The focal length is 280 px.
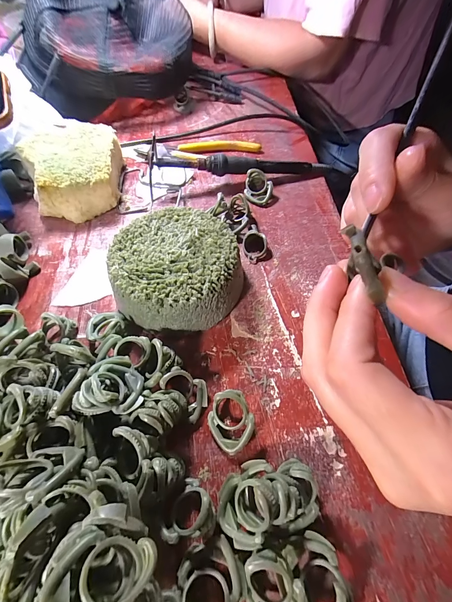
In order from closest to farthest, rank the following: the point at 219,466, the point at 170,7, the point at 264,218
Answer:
1. the point at 219,466
2. the point at 264,218
3. the point at 170,7

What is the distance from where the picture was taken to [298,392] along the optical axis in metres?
0.200

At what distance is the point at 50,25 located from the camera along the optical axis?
1.027 feet

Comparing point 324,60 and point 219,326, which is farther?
point 324,60

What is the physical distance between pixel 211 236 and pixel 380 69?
0.584 m

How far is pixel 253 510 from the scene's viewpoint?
157mm

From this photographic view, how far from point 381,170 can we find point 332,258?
14.0cm

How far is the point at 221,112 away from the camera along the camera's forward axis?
41.8cm

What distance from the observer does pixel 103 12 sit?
0.347 metres

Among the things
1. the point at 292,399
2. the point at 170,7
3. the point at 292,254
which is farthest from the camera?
the point at 170,7

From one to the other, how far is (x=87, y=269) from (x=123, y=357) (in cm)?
11.1

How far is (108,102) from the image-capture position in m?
0.365

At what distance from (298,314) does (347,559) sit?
0.503 ft

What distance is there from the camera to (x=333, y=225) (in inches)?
11.44

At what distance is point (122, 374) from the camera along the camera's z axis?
7.15 inches

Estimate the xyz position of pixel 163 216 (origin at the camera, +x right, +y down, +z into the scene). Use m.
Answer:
(-0.053, -0.072, 0.236)

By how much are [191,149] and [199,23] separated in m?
0.293

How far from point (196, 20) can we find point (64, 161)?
1.258 feet

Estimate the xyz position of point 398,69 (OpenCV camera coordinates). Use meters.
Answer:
(0.336, -0.452, 0.546)

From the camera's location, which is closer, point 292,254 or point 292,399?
point 292,399

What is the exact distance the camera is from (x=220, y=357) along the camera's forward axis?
8.47 inches

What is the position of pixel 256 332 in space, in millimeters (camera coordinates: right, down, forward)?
(24, 25, 226)
